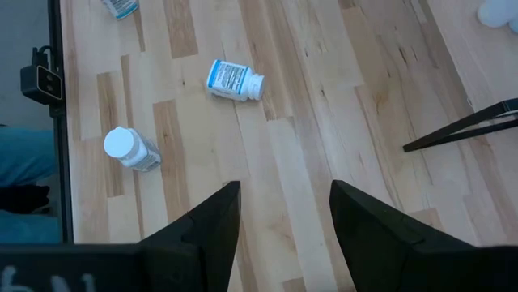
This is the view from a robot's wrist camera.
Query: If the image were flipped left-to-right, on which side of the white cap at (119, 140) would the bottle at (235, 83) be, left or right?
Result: Left
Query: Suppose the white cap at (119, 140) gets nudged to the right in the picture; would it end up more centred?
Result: Yes
